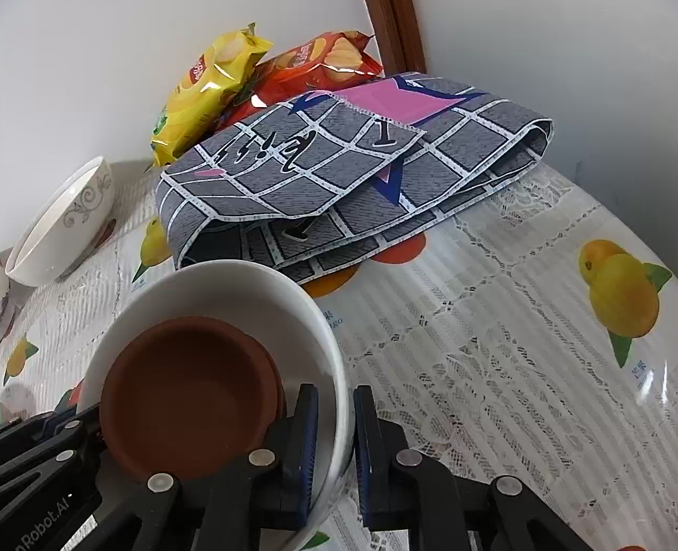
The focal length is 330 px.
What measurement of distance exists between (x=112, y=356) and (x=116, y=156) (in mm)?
410

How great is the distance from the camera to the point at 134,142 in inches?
15.22

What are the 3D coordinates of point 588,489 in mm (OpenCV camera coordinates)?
(107, 86, 84)

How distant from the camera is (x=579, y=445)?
98 mm

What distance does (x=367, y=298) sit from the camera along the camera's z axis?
170mm

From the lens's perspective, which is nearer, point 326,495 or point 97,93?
point 326,495

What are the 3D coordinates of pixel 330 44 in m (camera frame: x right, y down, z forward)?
(-0.008, -0.246, 0.282)

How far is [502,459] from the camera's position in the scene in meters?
0.11

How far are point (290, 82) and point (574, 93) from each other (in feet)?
0.98

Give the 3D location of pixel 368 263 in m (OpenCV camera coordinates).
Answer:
(0.017, -0.007, 0.184)

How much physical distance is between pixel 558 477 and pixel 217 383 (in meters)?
0.15

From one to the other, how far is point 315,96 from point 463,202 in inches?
5.96

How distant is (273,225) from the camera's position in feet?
0.62

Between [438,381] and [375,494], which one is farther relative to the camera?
[438,381]

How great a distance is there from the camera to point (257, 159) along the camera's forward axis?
231 mm

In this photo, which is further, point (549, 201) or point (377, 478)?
point (549, 201)

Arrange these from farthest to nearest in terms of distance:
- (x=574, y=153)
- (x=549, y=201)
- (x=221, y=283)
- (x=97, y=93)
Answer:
(x=97, y=93) > (x=574, y=153) > (x=549, y=201) > (x=221, y=283)

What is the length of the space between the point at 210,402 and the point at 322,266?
0.09m

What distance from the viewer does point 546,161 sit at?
0.34m

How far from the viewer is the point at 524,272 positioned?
157 millimetres

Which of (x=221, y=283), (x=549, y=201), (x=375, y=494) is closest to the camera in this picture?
(x=375, y=494)

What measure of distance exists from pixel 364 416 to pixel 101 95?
1.666ft

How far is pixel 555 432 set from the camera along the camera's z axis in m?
0.10
